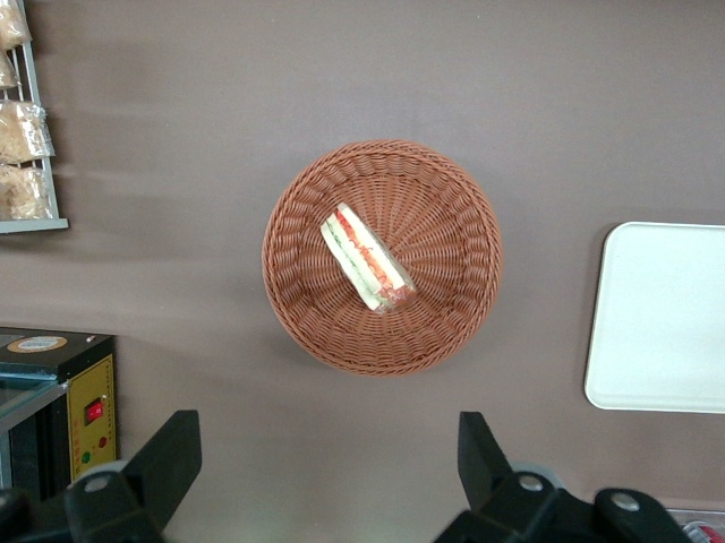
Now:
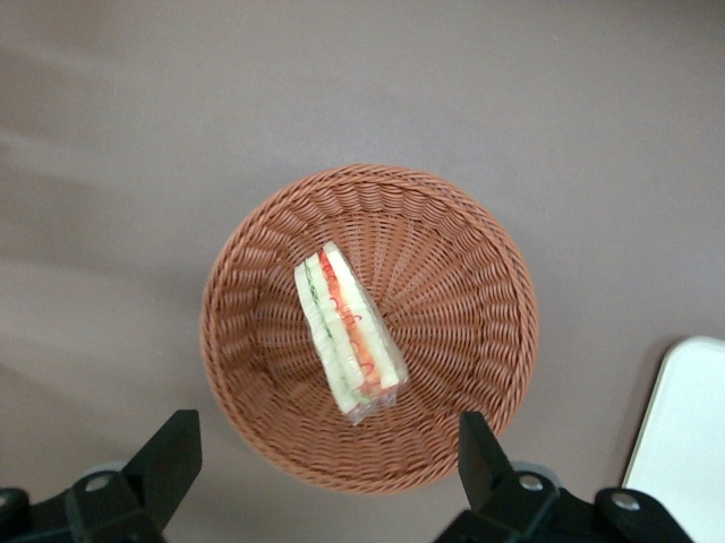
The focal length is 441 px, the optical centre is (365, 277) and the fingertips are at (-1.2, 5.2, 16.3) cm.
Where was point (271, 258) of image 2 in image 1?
[302, 223]
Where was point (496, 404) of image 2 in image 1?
[481, 296]
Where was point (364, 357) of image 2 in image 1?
[379, 272]
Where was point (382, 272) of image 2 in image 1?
[382, 217]
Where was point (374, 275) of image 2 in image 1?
[377, 220]
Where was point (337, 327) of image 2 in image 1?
[357, 258]
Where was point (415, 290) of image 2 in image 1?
[408, 225]
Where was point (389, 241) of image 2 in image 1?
[383, 194]
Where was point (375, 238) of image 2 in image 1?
[373, 193]
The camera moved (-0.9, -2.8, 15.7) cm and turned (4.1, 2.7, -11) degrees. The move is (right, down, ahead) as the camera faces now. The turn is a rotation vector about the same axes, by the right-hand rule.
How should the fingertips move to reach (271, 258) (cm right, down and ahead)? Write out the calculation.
Same point in image 1: (302, 223)
Lens distortion: small
With the camera's turn undone = (302, 223) rotated by (-4.1, -2.7, 11) degrees = (290, 241)
Parallax in x = 290 - 271 = 19 px
Pixels from centre = 290 - 365 = -75 px
Depth = (focal length · move right - pixels from centre · move ahead) / parallax = (441 · (-0.9) - (-75) · 15.7) / 19 = (-396.9 - (-1177.5)) / 19 = 780.6 / 19 = 41.1 cm
Right of the camera = (x - centre x) · depth / focal length = (271 - 365) · 41.1 / 441 = -8.8 cm
Down from the camera = (y - centre y) · depth / focal length = (258 - 277) · 41.1 / 441 = -1.8 cm
Offset = (right, down, depth) - fingertips = (-8.8, -1.8, 41.1) - (-1.2, 5.2, 16.3) = (-7.6, -7.0, 24.8) cm
Is that point where the fingertips would close? no
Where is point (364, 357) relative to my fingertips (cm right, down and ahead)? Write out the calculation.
Same point in image 1: (379, 272)
Lens distortion: small
With the camera's turn undone = (379, 272) rotated by (-4.1, -2.7, 11) degrees = (356, 304)
Parallax in y = 304 - 357 = -53 px
Pixels from centre = 304 - 277 = 27 px
Depth = (focal length · move down - pixels from centre · move ahead) / parallax = (441 · (-2.8) - 27 · 15.7) / (-53) = (-1234.8 - 423.9) / (-53) = -1658.7 / (-53) = 31.3 cm
Right of the camera = (x - centre x) · depth / focal length = (364 - 365) · 31.3 / 441 = -0.1 cm
Down from the camera = (y - centre y) · depth / focal length = (357 - 277) · 31.3 / 441 = 5.7 cm
Offset = (right, down, depth) - fingertips = (-0.1, 5.7, 31.3) - (-1.2, 5.2, 16.3) = (1.1, 0.5, 15.0) cm
Is that point where the fingertips would close? no
